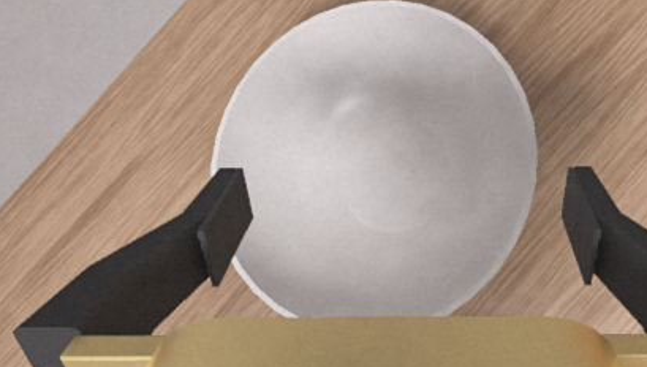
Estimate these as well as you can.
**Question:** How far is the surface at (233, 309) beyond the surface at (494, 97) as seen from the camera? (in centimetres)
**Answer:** 8

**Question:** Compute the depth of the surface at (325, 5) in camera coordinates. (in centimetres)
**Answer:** 36

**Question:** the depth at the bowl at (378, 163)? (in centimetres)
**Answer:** 33

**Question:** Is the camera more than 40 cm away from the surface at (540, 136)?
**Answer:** No.

